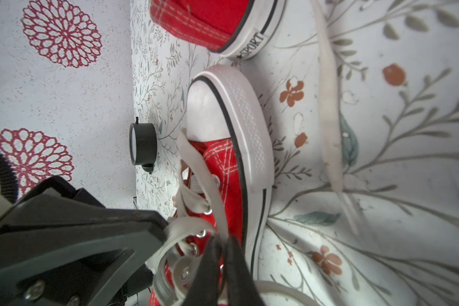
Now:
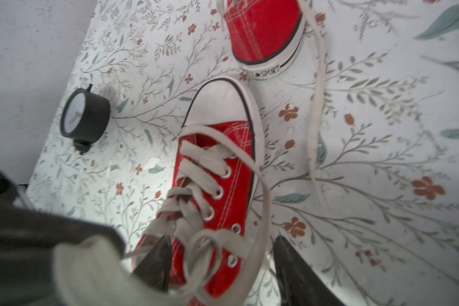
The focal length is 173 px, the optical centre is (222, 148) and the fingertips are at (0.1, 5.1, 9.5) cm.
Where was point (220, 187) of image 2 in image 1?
[202, 224]
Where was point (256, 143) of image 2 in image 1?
[244, 164]
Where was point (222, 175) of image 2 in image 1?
[202, 212]
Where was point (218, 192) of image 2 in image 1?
[201, 230]
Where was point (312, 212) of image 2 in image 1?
[349, 241]
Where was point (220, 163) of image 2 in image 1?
[196, 199]
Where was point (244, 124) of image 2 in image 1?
[225, 144]
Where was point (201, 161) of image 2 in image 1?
[183, 196]
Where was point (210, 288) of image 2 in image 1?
out of view
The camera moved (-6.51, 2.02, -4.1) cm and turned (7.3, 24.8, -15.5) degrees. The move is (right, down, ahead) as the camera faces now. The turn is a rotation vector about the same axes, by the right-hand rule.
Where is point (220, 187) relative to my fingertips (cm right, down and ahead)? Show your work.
Match in image 1: (202, 224)
Lens distortion: small
Corrected for the turn = (202, 224) rotated by (-7.3, -24.8, 15.5) degrees = (81, 249)
Disparity in x = 81 - 220 = -139 px
Pixels from centre = 81 - 222 = -141 px
Depth = (focal length * move right - pixels from centre * move ahead) / disparity = (173 * (-6.51) - (-141) * (-4.1)) / (-139) = (-1126.23 - 578.1) / (-139) = -1704.33 / (-139) = 12.3 cm
Right of the camera ≈ -0.2 cm
Down from the camera ≈ 2.6 cm
Offset = (right, down, depth) - fingertips = (-0.2, 2.6, 12.3) - (0.1, 5.1, 9.5) = (-0.3, -2.5, 2.8) cm
Between the fingers? no
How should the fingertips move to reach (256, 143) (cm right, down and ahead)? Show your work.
Match in image 1: (244, 164)
Lens distortion: small
Corrected for the turn = (244, 164) rotated by (-7.3, -24.8, 15.5) degrees = (159, 183)
Disparity in x = 159 - 256 = -97 px
Pixels from centre = 159 - 222 = -63 px
Depth = (focal length * move right - pixels from centre * move ahead) / disparity = (173 * (-6.51) - (-63) * (-4.1)) / (-97) = (-1126.23 - 258.3) / (-97) = -1384.53 / (-97) = 14.3 cm
Right of the camera = (x - centre x) * depth / focal length = (256 - 222) * 14.3 / 173 = 2.8 cm
Down from the camera = (y - centre y) * depth / focal length = (143 - 148) * 14.3 / 173 = -0.4 cm
Offset = (right, down, depth) - fingertips = (2.8, -0.4, 14.3) - (0.1, 5.1, 9.5) = (2.7, -5.5, 4.8) cm
Between the fingers? no
